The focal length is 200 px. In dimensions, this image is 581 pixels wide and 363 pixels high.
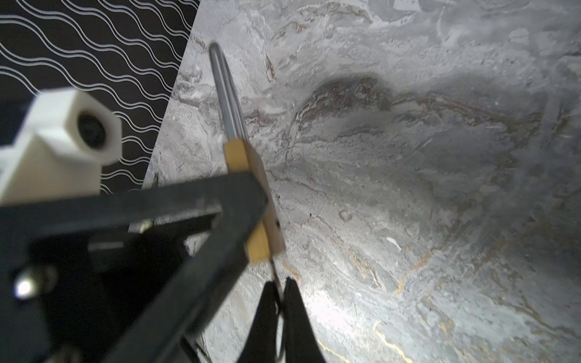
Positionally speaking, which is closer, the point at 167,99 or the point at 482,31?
the point at 482,31

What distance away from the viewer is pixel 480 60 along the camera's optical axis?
18.3 cm

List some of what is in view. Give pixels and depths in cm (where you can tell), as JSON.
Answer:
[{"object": "thin key", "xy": [274, 273]}, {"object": "padlock", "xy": [242, 157], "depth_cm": 7.8}]

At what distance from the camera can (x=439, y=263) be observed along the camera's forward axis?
17.4 cm

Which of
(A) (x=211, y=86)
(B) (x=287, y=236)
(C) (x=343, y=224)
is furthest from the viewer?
(A) (x=211, y=86)

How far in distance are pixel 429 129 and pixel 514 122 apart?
0.181ft

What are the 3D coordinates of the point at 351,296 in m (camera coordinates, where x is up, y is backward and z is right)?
(-0.114, -0.206, 0.073)

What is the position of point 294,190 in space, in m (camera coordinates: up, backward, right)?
(-0.017, -0.261, 0.019)

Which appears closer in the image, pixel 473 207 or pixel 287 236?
pixel 473 207

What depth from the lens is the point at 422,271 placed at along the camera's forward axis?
17.9 cm

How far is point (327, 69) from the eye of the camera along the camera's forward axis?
0.873 ft

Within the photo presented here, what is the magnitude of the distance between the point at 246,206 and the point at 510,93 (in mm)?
239

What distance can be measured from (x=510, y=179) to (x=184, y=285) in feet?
0.77

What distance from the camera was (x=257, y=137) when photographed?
1.020ft

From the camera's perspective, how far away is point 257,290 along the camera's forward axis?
26.6 centimetres

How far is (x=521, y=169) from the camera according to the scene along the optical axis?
0.518 ft

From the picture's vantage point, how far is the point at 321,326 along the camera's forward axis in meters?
0.22

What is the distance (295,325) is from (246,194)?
43mm
